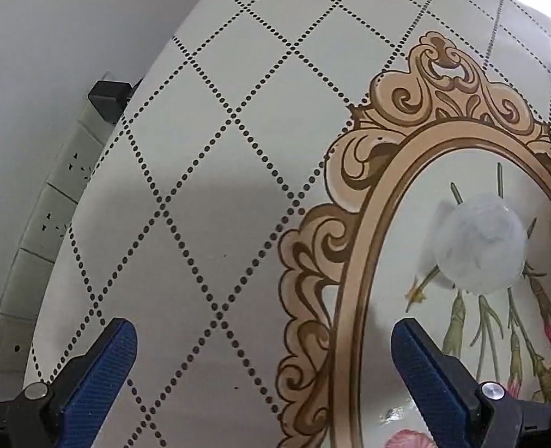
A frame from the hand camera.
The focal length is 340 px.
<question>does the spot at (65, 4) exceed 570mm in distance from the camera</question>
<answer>Nope.</answer>
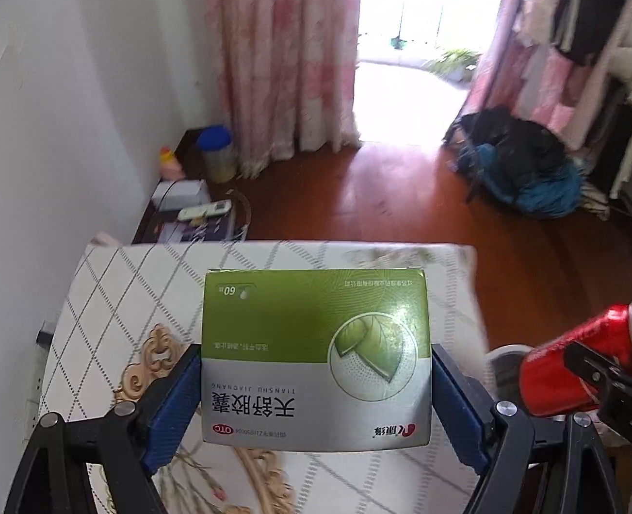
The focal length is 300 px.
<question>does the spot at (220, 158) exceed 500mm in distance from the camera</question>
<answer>Yep.</answer>
